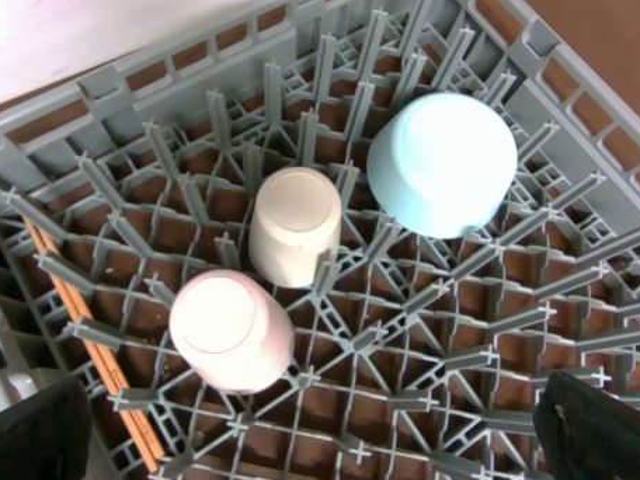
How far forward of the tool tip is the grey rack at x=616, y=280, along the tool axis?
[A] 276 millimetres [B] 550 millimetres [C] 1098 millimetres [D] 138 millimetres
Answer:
[A]
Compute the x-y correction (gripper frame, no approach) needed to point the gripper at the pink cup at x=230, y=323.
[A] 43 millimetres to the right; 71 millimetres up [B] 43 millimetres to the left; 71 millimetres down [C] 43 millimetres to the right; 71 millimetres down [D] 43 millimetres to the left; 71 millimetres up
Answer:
[B]
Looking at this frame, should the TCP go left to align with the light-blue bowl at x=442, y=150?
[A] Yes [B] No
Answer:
[B]
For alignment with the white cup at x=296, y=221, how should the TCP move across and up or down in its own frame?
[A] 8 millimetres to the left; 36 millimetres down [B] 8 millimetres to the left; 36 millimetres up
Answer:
[A]
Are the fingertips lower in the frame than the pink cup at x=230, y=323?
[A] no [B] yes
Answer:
[B]
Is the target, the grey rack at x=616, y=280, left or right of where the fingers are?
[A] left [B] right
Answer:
[B]
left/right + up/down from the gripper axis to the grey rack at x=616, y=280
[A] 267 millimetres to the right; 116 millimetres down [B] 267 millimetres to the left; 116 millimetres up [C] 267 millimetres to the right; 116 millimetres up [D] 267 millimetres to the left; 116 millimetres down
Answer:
[A]
